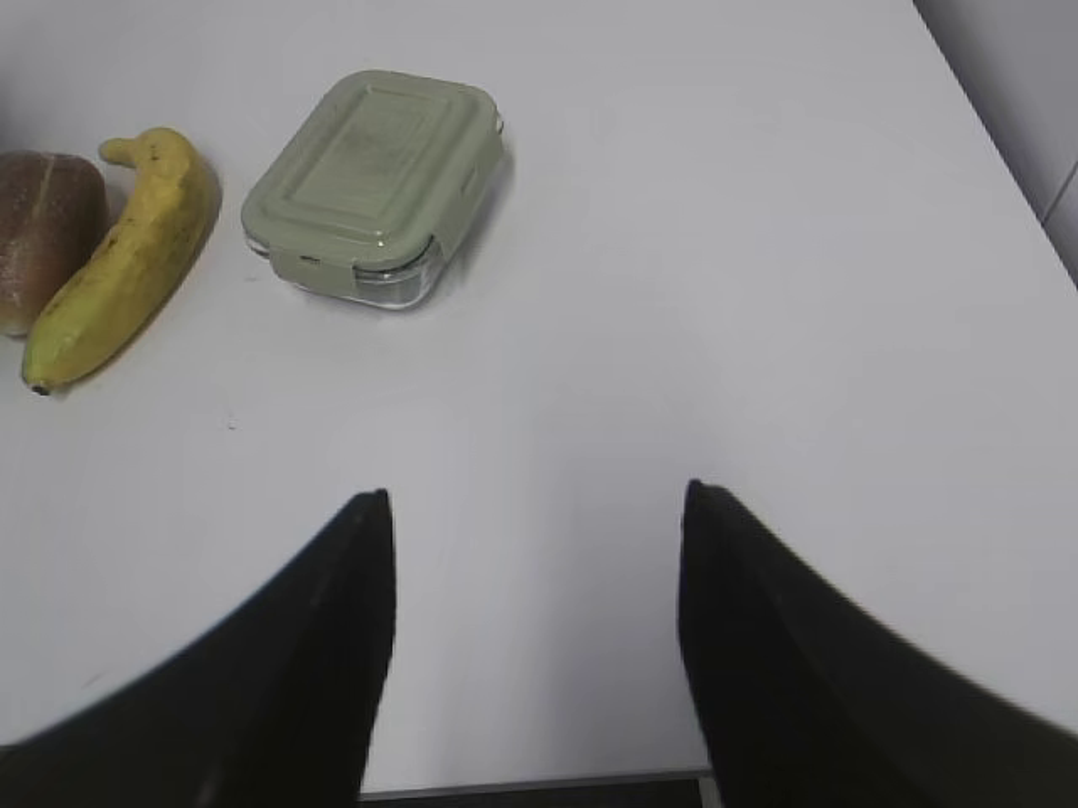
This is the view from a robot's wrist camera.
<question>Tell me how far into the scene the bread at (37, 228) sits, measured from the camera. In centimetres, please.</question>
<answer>around 42.3cm</answer>
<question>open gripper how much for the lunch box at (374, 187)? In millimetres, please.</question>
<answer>around 109mm</answer>
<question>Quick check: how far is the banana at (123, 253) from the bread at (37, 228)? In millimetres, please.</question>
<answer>around 43mm</answer>
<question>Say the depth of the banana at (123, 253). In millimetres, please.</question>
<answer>around 428mm</answer>
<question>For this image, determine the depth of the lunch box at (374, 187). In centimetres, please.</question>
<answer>around 41.3cm</answer>
